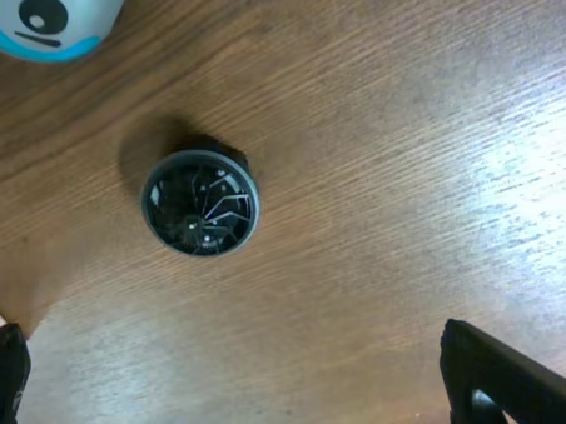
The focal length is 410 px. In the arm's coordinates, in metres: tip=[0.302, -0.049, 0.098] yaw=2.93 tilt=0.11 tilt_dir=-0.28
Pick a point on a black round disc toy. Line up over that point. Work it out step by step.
Black round disc toy: pixel (199, 199)
Where the gripper would land: (246, 197)
Offset right in the image ≈ -0.019 m
Offset up in the image ≈ -0.001 m
Image right, in the arm's axes = (cos(yaw), sin(yaw)) = (cos(2.93), sin(2.93)) = (-0.978, 0.210)
Image up, in the arm's axes = (-sin(yaw), cos(yaw)) = (-0.210, -0.978)
Move = offset right · image right + offset up · image up = -0.019 · (-0.978, 0.210) + (-0.001) · (-0.210, -0.978) = (0.019, -0.003) m
New position = tip + move = (0.302, -0.049) + (0.019, -0.003) = (0.321, -0.052) m
Length of the move = √(0.019² + (-0.003)²) = 0.019 m
Lined up to begin with (within 0.02 m)? 0.019 < 0.02, so yes
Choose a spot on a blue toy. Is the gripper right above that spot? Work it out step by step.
Blue toy: pixel (41, 15)
Where the gripper would land: (246, 197)
Offset right in the image ≈ -0.061 m
Offset up in the image ≈ 0.072 m
Image right, in the arm's axes = (cos(yaw), sin(yaw)) = (cos(2.93), sin(2.93)) = (-0.978, 0.210)
Image up, in the arm's axes = (-sin(yaw), cos(yaw)) = (-0.210, -0.978)
Move = offset right · image right + offset up · image up = -0.061 · (-0.978, 0.210) + 0.072 · (-0.210, -0.978) = (0.045, -0.083) m
New position = tip + move = (0.302, -0.049) + (0.045, -0.083) = (0.347, -0.132) m
Length of the move = √(0.045² + (-0.083)²) = 0.094 m
Lined up (within 0.02 m)? 0.094 ≥ 0.02, so no
